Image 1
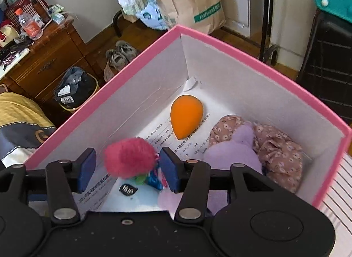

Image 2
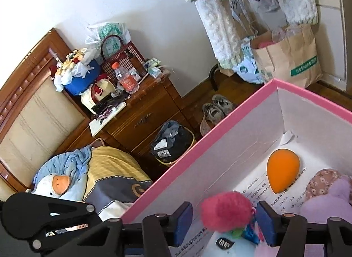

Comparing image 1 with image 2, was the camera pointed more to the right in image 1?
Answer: Yes
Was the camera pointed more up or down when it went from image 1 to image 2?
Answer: Up
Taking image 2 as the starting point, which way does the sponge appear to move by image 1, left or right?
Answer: Left
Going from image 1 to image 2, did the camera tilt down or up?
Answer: Up
